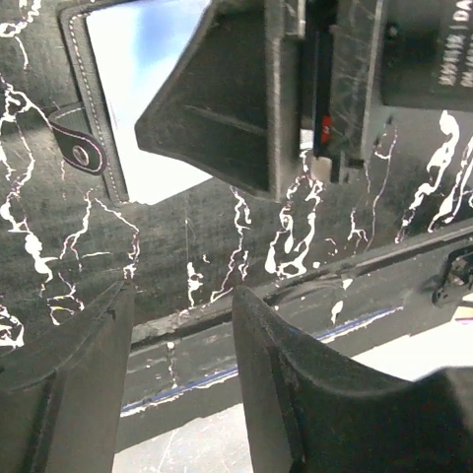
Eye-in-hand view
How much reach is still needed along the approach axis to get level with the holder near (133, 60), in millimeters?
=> The holder near (133, 60) is 118 mm ahead.
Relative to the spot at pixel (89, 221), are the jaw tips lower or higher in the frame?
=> The jaw tips are lower in the frame.
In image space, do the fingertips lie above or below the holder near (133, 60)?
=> In the photo, the fingertips are below the holder near (133, 60).
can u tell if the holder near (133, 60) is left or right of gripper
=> That's left.
